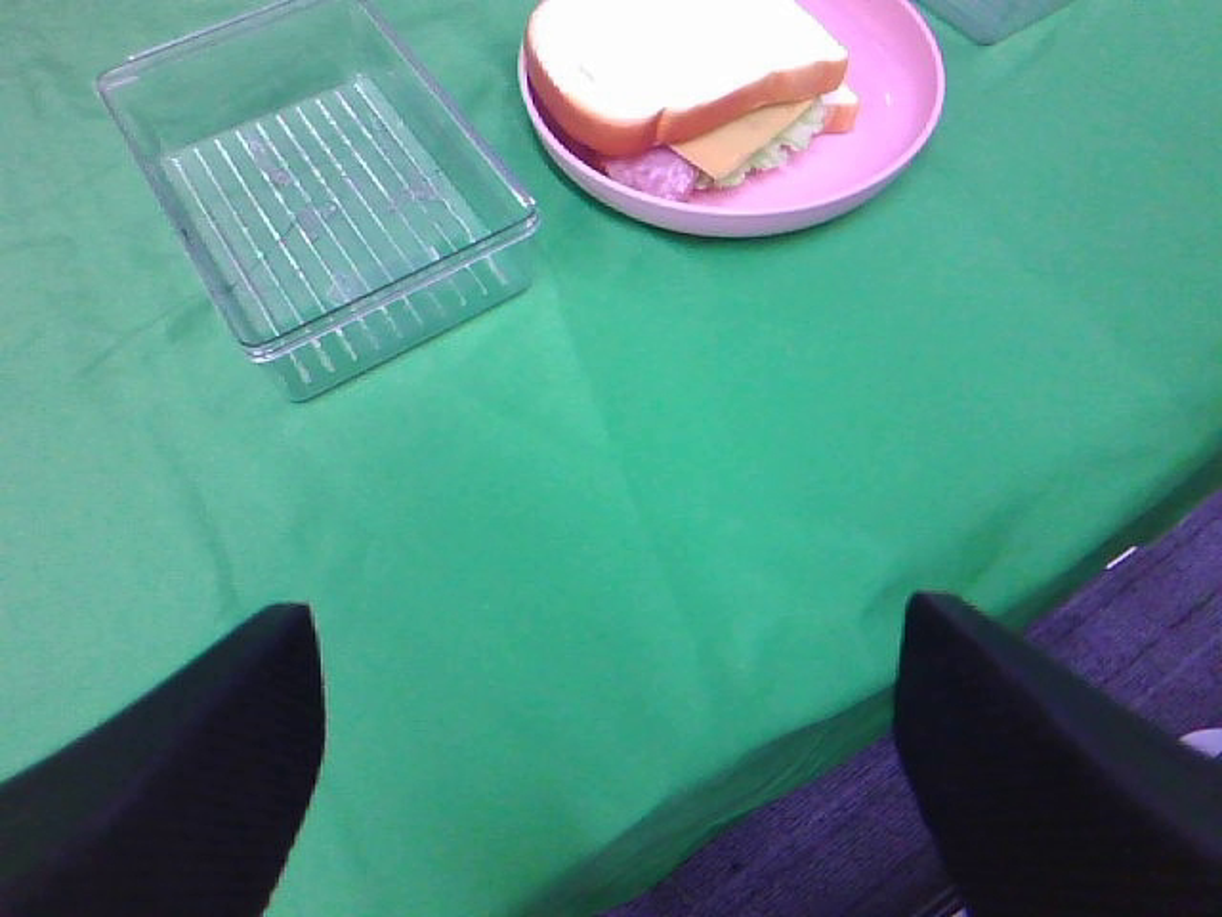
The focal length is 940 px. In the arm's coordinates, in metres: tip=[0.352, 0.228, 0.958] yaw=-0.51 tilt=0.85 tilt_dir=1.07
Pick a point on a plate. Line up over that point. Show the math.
Plate: at (898, 75)
Spot straight below the gripper: (599, 826)
Offset right in the picture ≈ 0.152 m
Offset up in the picture ≈ 0.358 m
Picture right, in the arm's axes = (cos(yaw), sin(yaw)) = (cos(-0.51), sin(-0.51)) = (0.873, -0.488)
Picture up, in the arm's axes = (-sin(yaw), cos(yaw)) = (0.488, 0.873)
Move = offset right × picture right + offset up × picture up = 0.152 × (0.873, -0.488) + 0.358 × (0.488, 0.873) = (0.307, 0.238) m
Target = tip + move = (0.352, 0.228) + (0.307, 0.238) = (0.659, 0.466) m
Length of the move = √(0.307² + 0.238²) = 0.388 m
Lined up before the move (within 0.02 m)? 0.388 ≥ 0.02, so no
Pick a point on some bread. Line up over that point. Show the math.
Bread: at (634, 75)
Spot straight below the gripper: (599, 826)
Offset right in the picture ≈ 0.014 m
Offset up in the picture ≈ 0.311 m
Picture right, in the arm's axes = (cos(yaw), sin(yaw)) = (cos(-0.51), sin(-0.51)) = (0.873, -0.488)
Picture up, in the arm's axes = (-sin(yaw), cos(yaw)) = (0.488, 0.873)
Move = offset right × picture right + offset up × picture up = 0.014 × (0.873, -0.488) + 0.311 × (0.488, 0.873) = (0.164, 0.265) m
Target = tip + move = (0.352, 0.228) + (0.164, 0.265) = (0.516, 0.493) m
Length of the move = √(0.164² + 0.265²) = 0.312 m
Lined up before the move (within 0.02 m)? 0.312 ≥ 0.02, so no
